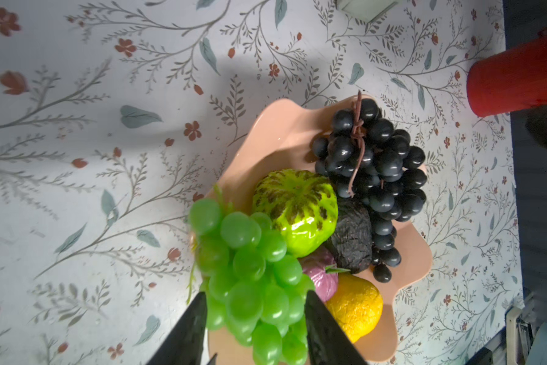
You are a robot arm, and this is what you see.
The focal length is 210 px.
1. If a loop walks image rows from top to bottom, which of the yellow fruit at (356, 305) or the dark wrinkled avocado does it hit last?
The yellow fruit
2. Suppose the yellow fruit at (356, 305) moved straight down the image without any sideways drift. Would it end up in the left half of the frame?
No
